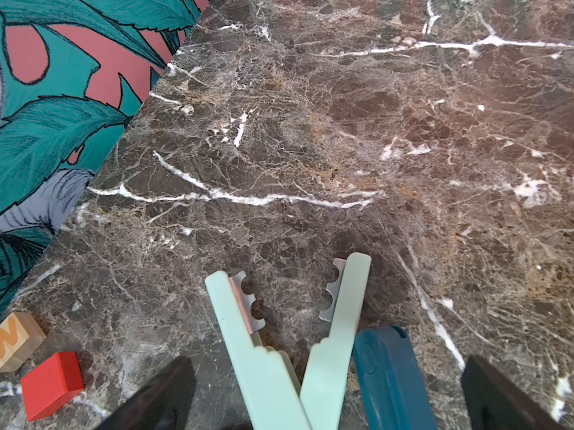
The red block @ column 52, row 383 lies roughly twenty-three centimetres from the fingertips.
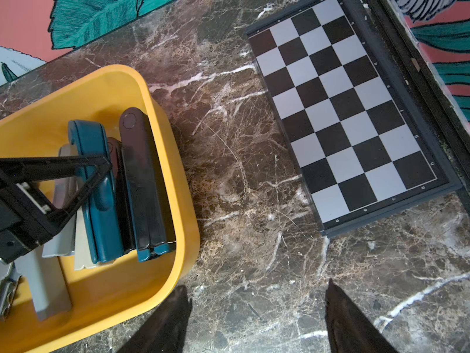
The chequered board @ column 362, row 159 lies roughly sixteen centimetres from the fingertips.
